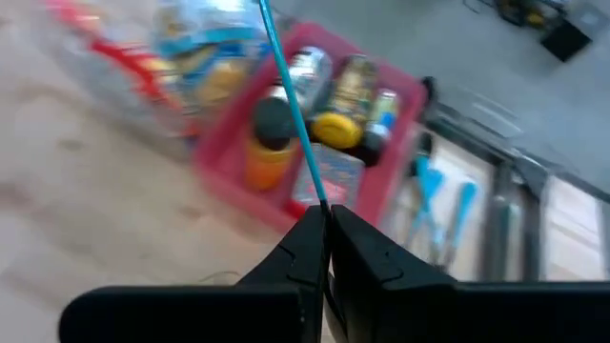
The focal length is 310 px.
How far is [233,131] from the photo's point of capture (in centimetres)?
34.8

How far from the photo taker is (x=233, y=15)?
0.325m

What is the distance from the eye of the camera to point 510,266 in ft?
1.290

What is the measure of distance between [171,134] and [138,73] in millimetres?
96

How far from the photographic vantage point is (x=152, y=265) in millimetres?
297

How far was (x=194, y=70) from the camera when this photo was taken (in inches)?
13.10

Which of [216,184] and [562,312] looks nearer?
[562,312]

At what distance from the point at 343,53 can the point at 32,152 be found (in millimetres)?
370

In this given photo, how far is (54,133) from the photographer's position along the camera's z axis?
0.326m

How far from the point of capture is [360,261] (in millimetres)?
70

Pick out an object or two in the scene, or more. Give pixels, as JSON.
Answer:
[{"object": "thin blue rod", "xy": [292, 98]}]

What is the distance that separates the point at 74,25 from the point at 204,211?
197 mm

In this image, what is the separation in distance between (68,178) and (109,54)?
0.144 meters

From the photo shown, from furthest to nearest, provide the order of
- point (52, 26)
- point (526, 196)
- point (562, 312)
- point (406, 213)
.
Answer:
point (526, 196) > point (406, 213) > point (52, 26) > point (562, 312)

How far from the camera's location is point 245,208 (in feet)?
1.069

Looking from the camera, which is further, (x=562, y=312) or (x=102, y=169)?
(x=102, y=169)

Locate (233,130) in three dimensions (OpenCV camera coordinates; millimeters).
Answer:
(-77, -47, 344)

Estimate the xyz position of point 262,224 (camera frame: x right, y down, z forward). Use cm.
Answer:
(-4.4, 5.7, 34.2)
